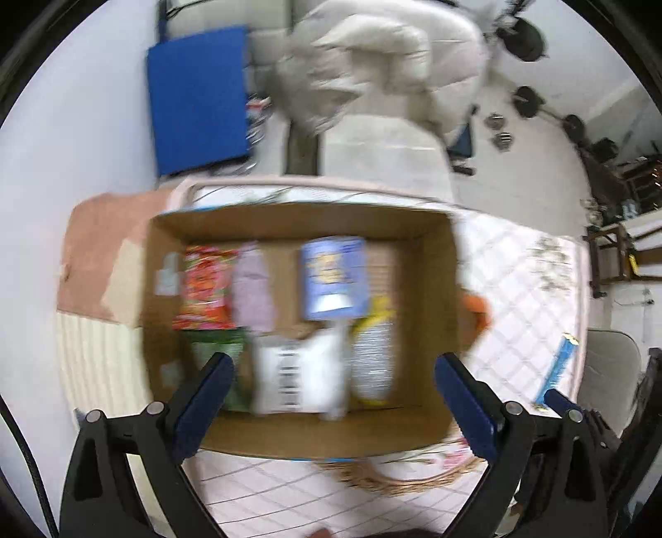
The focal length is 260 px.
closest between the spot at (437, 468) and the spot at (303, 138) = spot at (437, 468)
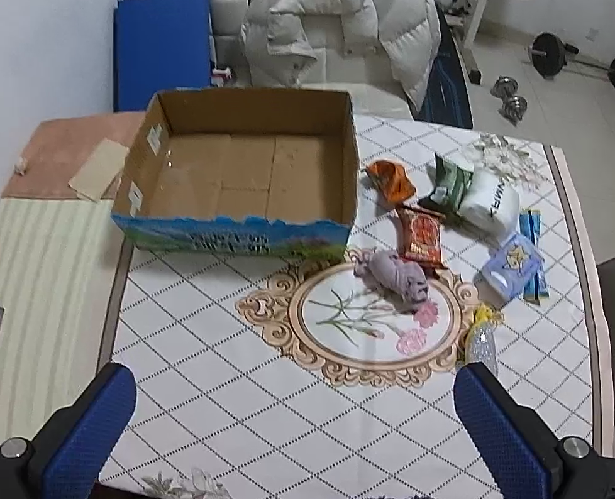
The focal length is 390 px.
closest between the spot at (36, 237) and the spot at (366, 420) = spot at (366, 420)
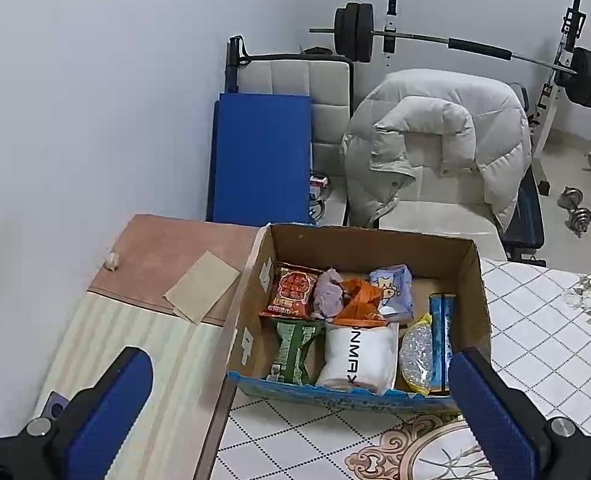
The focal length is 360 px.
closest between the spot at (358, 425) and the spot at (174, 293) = spot at (358, 425)
